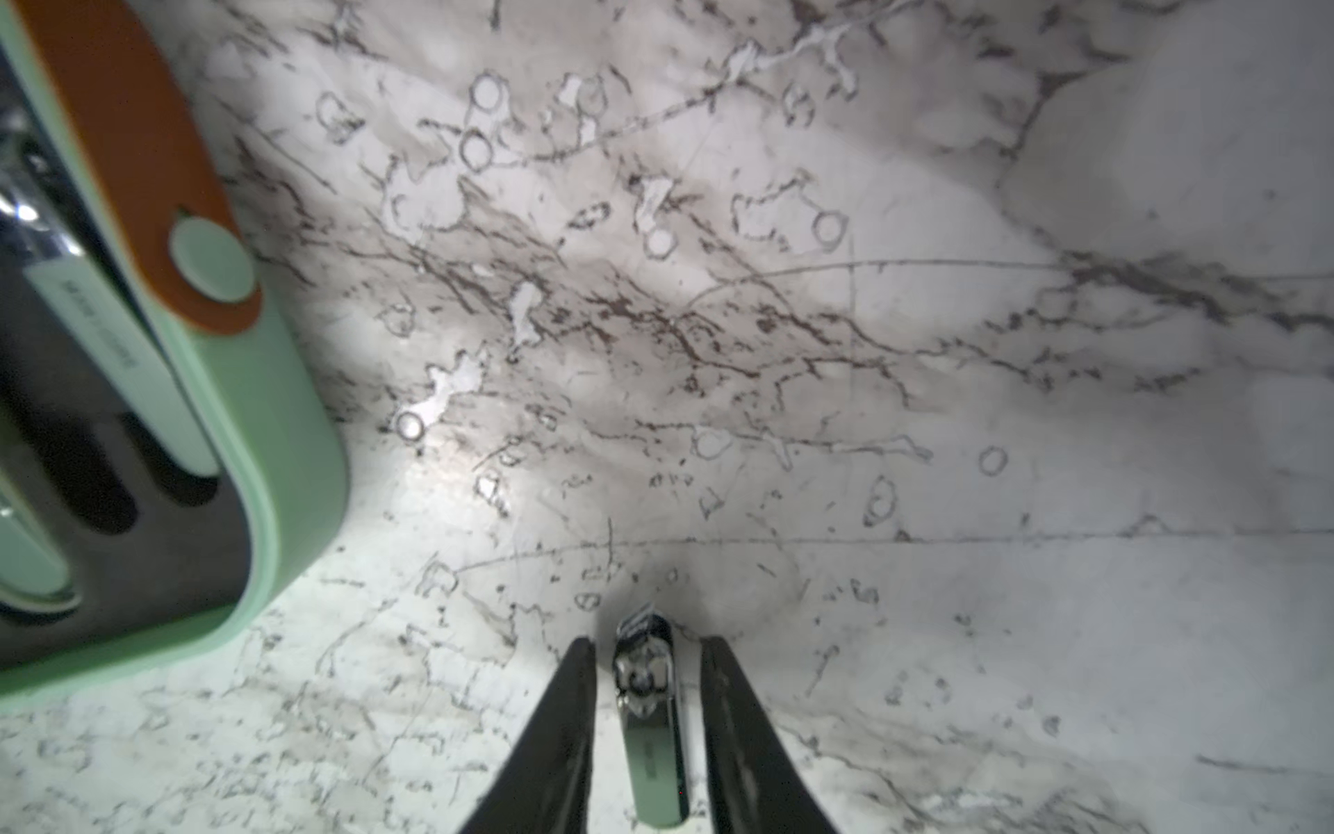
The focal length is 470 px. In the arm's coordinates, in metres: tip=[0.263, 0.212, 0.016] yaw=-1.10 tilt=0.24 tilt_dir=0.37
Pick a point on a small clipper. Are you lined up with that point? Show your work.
Small clipper: pixel (641, 664)
Going straight down, the gripper lands at: (654, 672)
Offset right in the picture: about -0.003 m
Offset up in the picture: about 0.003 m
Picture right, in the arm's axes = (cos(yaw), sin(yaw)) = (cos(-1.10), sin(-1.10)) = (0.454, -0.891)
Picture up, in the arm's axes = (-sin(yaw), cos(yaw)) = (0.891, 0.454)
Move = offset right * picture right + offset up * picture up = -0.003 * (0.454, -0.891) + 0.003 * (0.891, 0.454) = (0.001, 0.004) m
New position = tip + move = (0.263, 0.212) + (0.001, 0.004) = (0.264, 0.216) m
Length of the move = sqrt(0.001^2 + 0.004^2) = 0.004 m
Lined up (within 0.02 m)? 0.004 < 0.02, so yes
